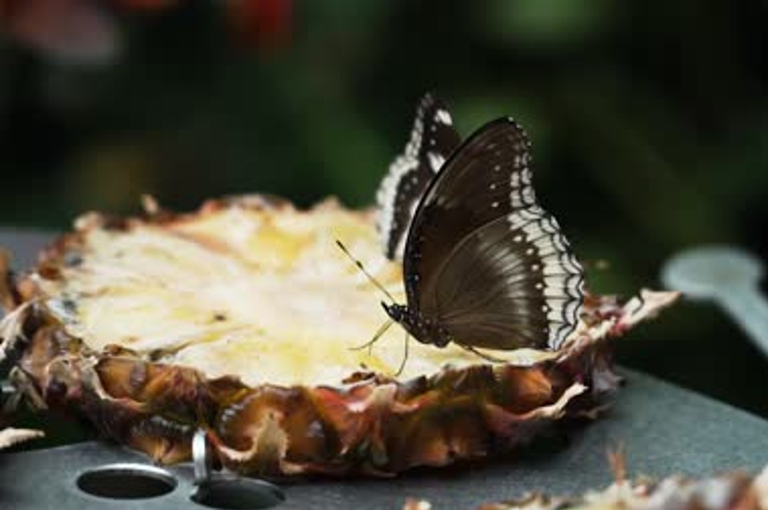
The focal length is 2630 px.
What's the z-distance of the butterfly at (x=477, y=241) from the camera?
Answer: 50 cm
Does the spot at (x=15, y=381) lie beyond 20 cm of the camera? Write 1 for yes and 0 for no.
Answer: 1
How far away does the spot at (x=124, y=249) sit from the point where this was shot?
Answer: 54 cm
